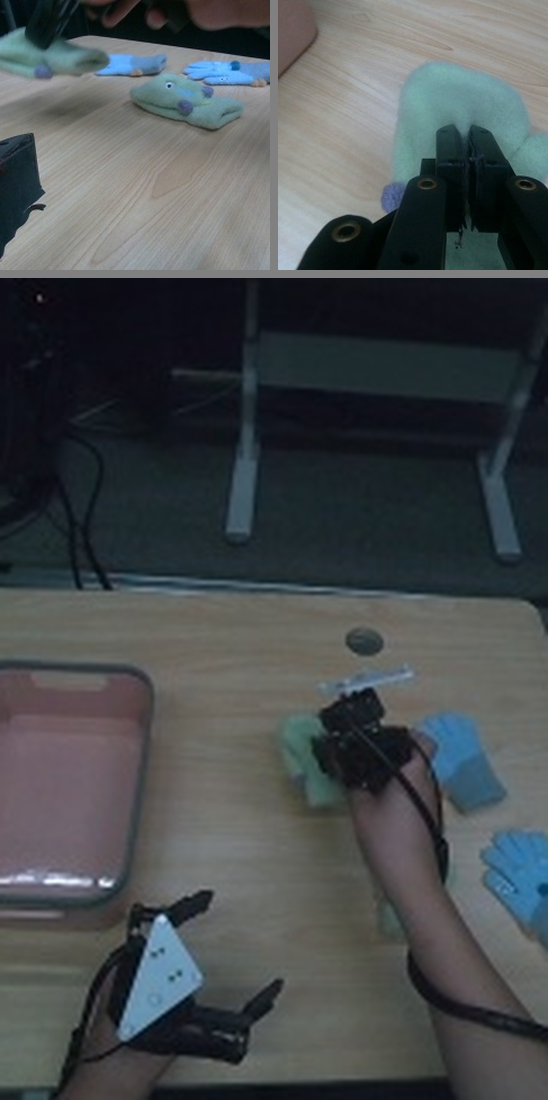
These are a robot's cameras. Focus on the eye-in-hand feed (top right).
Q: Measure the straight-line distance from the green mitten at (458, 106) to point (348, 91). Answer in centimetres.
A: Roughly 9.8 cm.
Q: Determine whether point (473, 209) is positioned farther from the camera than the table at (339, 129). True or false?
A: false
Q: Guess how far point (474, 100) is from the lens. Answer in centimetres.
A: 20.6 cm from the camera.
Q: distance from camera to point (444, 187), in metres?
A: Depth: 0.073 m.
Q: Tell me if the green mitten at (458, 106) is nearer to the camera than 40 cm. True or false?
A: true
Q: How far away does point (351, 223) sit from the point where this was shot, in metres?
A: 0.064 m, roughly.
